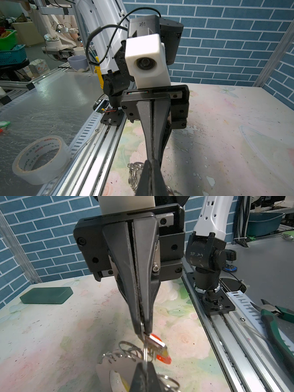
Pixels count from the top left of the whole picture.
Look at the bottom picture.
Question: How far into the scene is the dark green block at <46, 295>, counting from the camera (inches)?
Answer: 21.0 in

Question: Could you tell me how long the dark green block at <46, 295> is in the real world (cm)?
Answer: 20.6 cm

